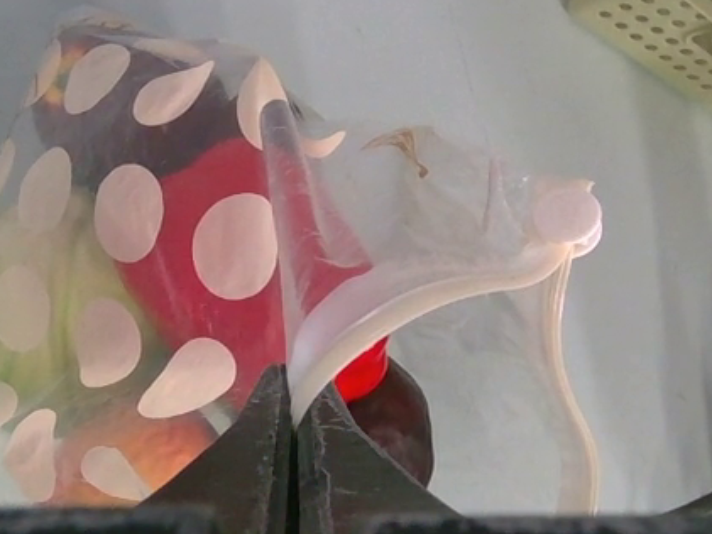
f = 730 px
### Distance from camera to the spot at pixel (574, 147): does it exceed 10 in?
Yes.

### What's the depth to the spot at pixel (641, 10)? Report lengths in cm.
45.5 cm.

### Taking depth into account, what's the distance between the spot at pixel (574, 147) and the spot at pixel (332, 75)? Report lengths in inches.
7.2 in.

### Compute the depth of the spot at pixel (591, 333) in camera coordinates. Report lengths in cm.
49.7 cm.

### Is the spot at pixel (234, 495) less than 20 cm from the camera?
Yes.

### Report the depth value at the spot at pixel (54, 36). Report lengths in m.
0.314 m.

